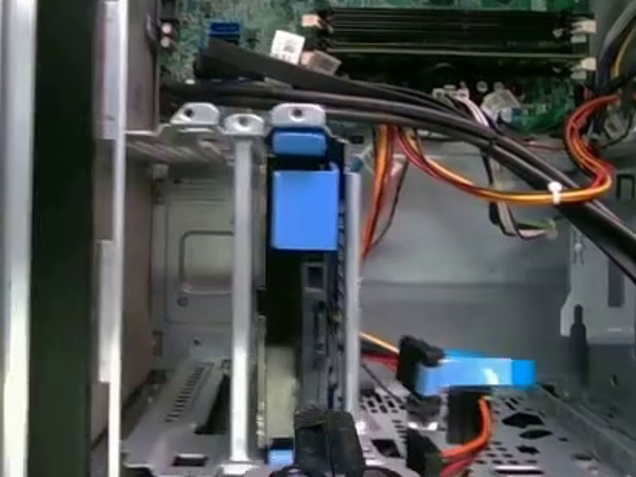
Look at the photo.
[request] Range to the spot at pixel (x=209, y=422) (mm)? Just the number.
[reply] 254
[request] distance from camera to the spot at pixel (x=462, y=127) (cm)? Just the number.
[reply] 28.1
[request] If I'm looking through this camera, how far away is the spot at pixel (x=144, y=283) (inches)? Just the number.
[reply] 13.0
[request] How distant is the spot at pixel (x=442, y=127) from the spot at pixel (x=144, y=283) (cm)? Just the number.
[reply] 17.7
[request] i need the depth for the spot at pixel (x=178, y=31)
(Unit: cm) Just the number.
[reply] 33.1
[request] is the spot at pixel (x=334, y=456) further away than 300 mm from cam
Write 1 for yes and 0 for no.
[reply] 0
